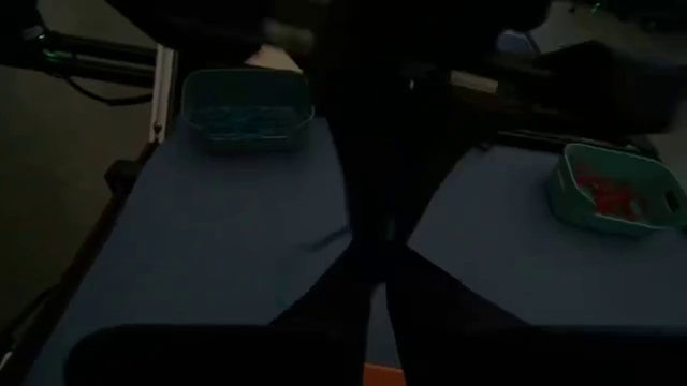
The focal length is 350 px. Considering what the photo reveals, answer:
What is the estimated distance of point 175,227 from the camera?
1.209 feet

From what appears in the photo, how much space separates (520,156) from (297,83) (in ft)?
1.151

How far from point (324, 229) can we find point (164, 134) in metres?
0.244

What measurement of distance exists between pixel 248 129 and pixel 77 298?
25.4 centimetres

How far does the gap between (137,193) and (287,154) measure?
180mm

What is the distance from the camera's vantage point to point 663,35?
3114mm

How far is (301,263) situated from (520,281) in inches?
9.73

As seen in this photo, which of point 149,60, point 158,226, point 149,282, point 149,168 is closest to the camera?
point 149,282

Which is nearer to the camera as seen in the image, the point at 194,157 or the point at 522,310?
the point at 522,310

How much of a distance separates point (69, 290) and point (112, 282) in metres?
0.034

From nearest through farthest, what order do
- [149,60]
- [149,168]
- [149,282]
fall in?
1. [149,282]
2. [149,168]
3. [149,60]

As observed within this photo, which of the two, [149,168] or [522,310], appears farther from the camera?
[149,168]

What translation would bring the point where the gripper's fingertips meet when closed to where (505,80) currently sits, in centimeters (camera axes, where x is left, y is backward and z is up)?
(-4.7, -1.6, 6.0)

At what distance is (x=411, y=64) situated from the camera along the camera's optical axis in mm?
111

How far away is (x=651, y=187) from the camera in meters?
0.480

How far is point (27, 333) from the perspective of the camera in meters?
0.283

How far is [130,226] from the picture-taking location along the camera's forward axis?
36.1cm

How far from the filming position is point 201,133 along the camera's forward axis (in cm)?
42.2

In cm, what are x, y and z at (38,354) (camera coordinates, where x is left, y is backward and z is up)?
(25.0, -27.8, -12.8)

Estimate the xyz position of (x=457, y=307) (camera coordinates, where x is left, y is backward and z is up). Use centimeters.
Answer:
(-2.1, -6.4, -2.1)

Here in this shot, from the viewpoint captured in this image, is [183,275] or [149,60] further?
[149,60]

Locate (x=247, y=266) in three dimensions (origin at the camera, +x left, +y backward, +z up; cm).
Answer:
(10.2, -35.4, -7.3)

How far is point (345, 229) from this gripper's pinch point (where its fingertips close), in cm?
29.3

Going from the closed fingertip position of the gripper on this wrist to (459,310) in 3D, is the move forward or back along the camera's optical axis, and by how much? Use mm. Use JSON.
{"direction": "back", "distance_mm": 46}

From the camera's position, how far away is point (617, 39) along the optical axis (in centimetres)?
292.4

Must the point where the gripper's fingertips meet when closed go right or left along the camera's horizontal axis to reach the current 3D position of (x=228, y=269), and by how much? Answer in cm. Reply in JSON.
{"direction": "left", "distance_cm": 13.0}

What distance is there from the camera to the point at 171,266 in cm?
34.2
